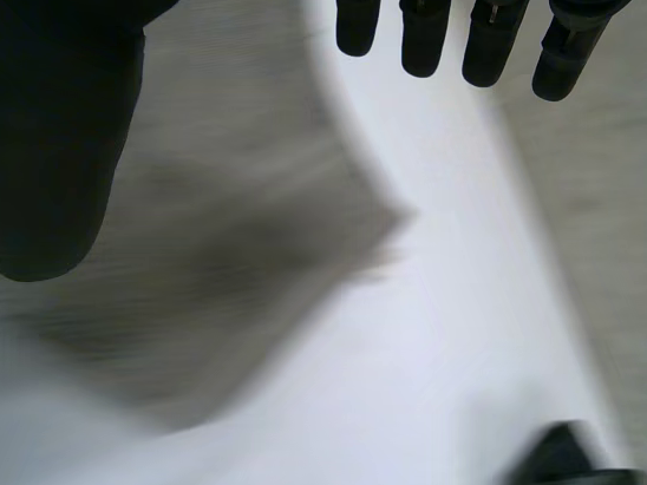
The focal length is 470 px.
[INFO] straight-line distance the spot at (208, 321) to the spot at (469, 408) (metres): 0.253
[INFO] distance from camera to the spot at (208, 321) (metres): 0.256
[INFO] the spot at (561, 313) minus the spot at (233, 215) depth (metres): 0.327
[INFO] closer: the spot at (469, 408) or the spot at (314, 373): spot at (314, 373)
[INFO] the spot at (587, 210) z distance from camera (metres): 0.647
